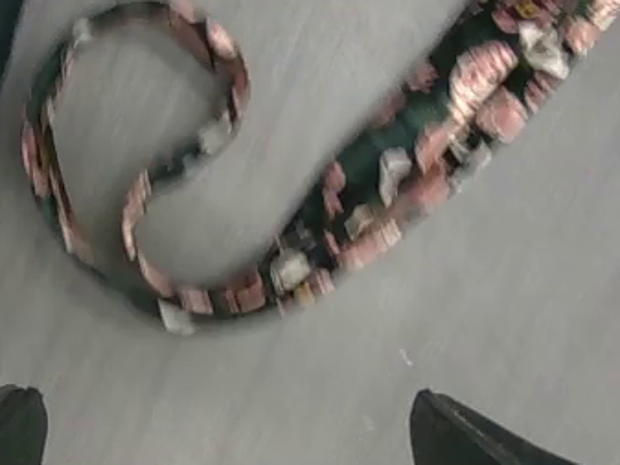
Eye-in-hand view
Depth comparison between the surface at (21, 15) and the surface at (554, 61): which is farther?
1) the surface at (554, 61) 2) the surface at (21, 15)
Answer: 1) the surface at (554, 61)
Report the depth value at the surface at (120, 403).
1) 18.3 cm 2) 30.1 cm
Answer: 2) 30.1 cm
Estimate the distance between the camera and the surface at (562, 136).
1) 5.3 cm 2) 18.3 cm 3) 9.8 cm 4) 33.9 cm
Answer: 4) 33.9 cm
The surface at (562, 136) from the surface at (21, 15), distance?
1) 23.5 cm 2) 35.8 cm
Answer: 1) 23.5 cm
